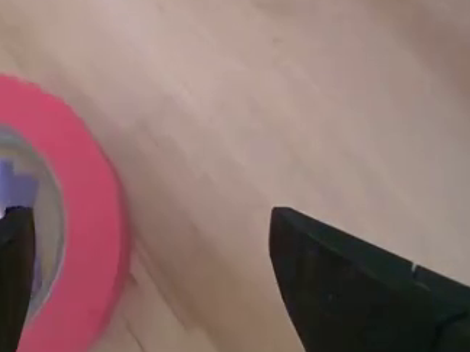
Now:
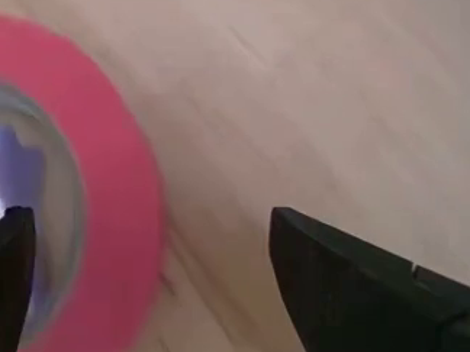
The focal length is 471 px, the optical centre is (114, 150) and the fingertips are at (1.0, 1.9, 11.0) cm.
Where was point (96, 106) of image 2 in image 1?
[73, 144]
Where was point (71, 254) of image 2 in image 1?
[58, 260]
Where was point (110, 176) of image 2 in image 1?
[86, 198]
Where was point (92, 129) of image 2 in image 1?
[70, 162]
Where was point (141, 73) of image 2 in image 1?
[108, 115]
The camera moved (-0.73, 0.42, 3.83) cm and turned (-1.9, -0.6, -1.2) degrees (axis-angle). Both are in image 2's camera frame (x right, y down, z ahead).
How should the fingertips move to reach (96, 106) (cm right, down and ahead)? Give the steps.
Match in image 1: (73, 144)
Lens distortion: small
Corrected for the turn = (73, 144) rotated by (1.9, 0.6, 1.2) degrees = (78, 128)
Shift in y = 128 − 106 = 22 px
Pixels from centre = 128 − 150 = -22 px
Depth = (focal length × move down − pixels from centre × move ahead) / shift = (471 × 0.42 − (-22) × 3.83) / 22 = (197.82 − (-84.26)) / 22 = 282.08 / 22 = 12.8 cm
Right of the camera = (x − centre x) × depth / focal length = (96 − 114) × 12.8 / 471 = -0.5 cm
Down from the camera = (y − centre y) × depth / focal length = (106 − 150) × 12.8 / 471 = -1.2 cm
Offset = (right, down, depth) − fingertips = (-0.5, -1.2, 12.8) − (1.0, 1.9, 11.0) = (-1.5, -3.1, 1.8) cm
Would the fingertips close on that exact spot? no
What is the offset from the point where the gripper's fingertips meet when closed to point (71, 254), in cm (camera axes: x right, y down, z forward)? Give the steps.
Match in image 1: (58, 260)
Lens distortion: small, but the point shifts too little to triangulate reliably
Depth ≈ 13.0 cm
Right of the camera = (x − centre x) × depth / focal length = (71 − 114) × 13.0 / 471 = -1.2 cm
Down from the camera = (y − centre y) × depth / focal length = (254 − 150) × 13.0 / 471 = 2.9 cm
Offset = (right, down, depth) − fingertips = (-1.2, 2.9, 13.0) − (1.0, 1.9, 11.0) = (-2.2, 1.0, 2.0) cm
Would the fingertips close on that exact spot? no
